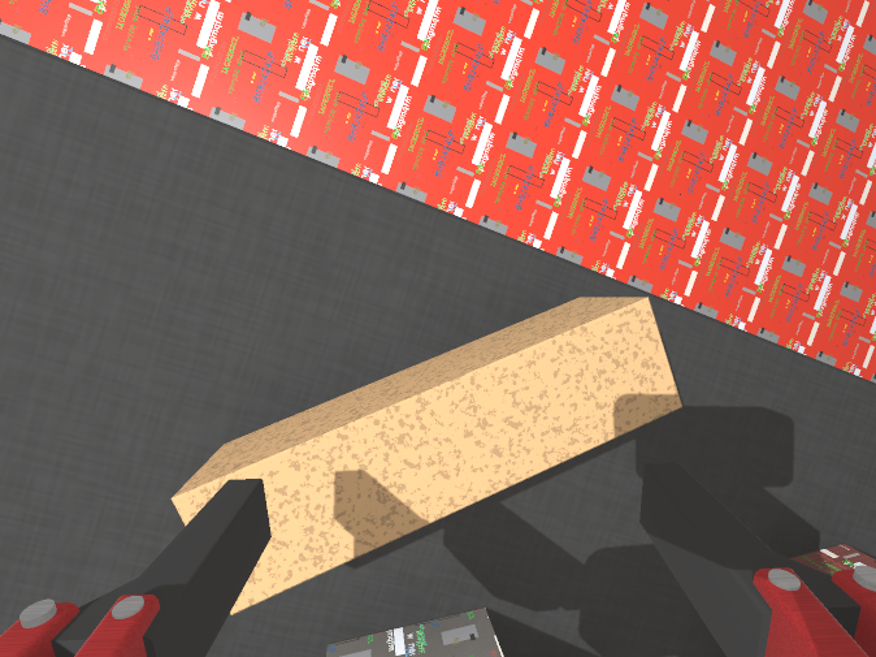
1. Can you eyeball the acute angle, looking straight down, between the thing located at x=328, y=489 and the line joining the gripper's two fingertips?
19°.
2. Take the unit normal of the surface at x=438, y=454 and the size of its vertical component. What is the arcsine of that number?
90°.
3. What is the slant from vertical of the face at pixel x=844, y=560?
0°.
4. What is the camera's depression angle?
81°.
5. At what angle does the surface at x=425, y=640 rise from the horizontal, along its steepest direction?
90°.
